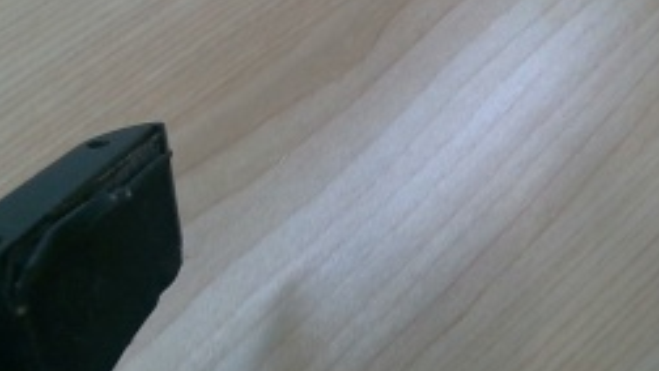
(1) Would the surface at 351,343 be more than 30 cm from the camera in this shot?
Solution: no
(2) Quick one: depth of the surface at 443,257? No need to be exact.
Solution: about 13 cm
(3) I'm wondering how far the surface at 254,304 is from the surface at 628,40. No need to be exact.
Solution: about 12 cm
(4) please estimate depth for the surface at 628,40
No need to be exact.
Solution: about 14 cm
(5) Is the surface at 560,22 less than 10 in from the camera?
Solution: yes
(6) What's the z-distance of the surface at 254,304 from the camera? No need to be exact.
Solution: about 13 cm
